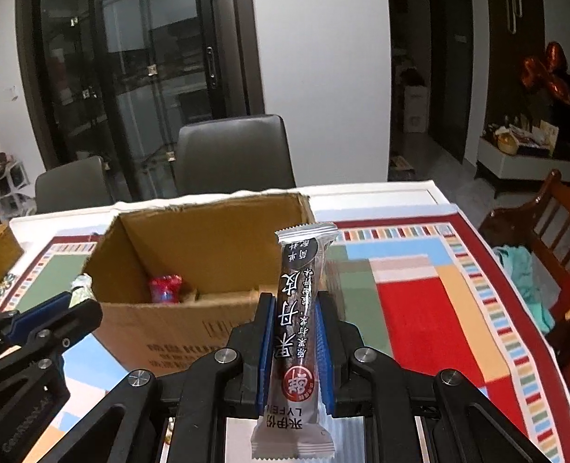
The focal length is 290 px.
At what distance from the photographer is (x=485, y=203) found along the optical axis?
1765 mm

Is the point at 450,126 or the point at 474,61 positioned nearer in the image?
the point at 474,61

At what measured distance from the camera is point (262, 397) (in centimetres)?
6.9

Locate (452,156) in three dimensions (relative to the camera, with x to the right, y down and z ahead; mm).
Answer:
(1711, -759, 2513)

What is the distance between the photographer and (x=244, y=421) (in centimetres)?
24.4

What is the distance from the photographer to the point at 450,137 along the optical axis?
2527 millimetres

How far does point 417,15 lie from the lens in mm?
2410

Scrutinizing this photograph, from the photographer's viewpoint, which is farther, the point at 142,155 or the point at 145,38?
the point at 142,155

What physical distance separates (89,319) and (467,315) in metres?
0.397

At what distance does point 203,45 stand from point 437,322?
1.412 m

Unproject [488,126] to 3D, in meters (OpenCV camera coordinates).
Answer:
(1.629, -0.835, 1.770)

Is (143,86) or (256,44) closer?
(256,44)

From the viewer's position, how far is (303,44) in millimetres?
1041

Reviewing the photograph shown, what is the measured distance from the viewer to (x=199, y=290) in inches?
15.09

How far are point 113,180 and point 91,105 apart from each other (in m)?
0.533

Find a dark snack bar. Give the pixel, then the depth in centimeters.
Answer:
(299, 321), 10.7 centimeters

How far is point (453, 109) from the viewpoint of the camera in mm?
2360

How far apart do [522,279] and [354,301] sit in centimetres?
47.2
